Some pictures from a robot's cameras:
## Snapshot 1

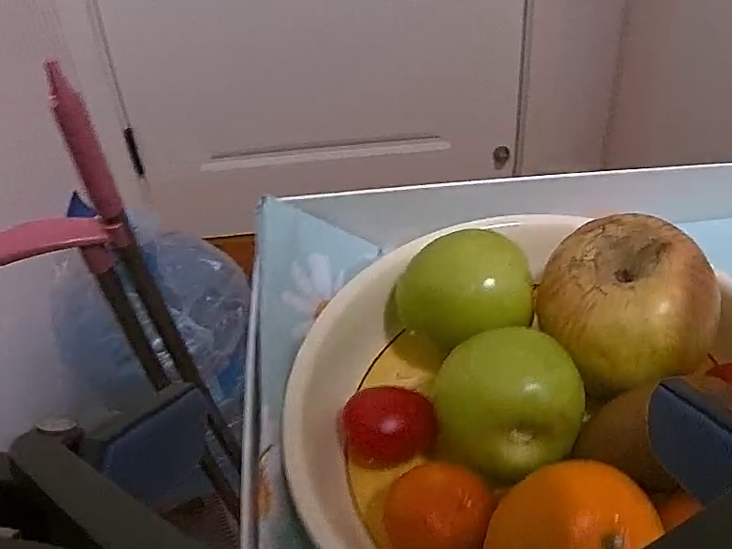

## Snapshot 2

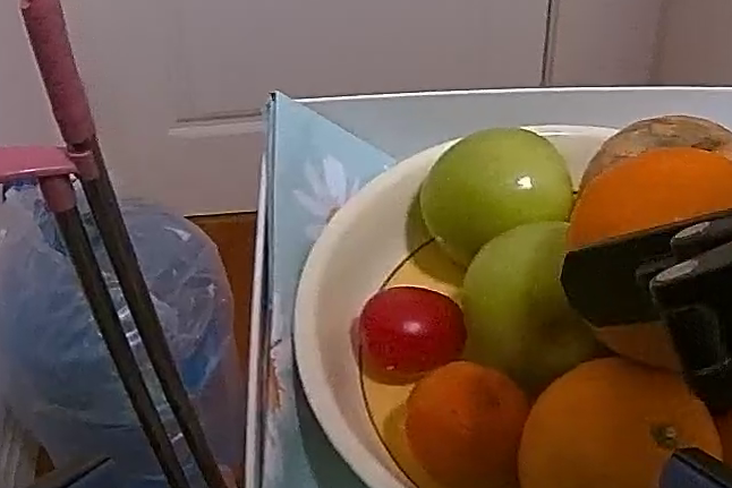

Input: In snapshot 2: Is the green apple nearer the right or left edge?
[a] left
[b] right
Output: b
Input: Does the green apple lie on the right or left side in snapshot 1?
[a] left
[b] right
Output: b
